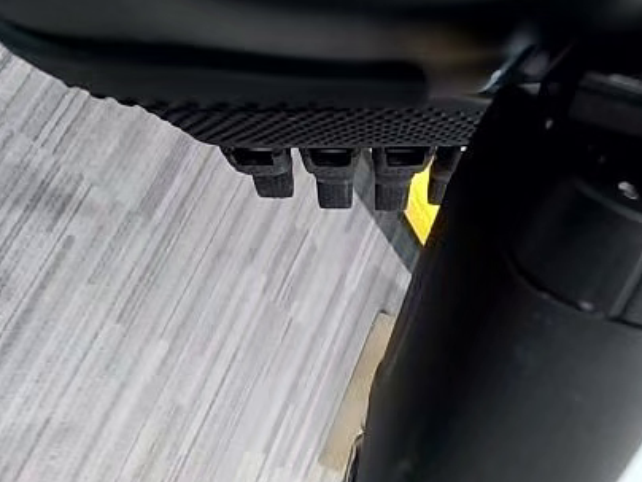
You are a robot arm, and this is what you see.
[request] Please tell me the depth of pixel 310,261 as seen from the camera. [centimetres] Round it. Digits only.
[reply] 129
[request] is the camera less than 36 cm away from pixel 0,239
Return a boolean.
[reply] False
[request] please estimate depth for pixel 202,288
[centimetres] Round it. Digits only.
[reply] 99
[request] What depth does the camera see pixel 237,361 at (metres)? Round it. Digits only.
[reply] 1.12
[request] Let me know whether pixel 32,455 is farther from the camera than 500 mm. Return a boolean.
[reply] True
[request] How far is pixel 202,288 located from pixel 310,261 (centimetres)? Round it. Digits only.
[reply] 37
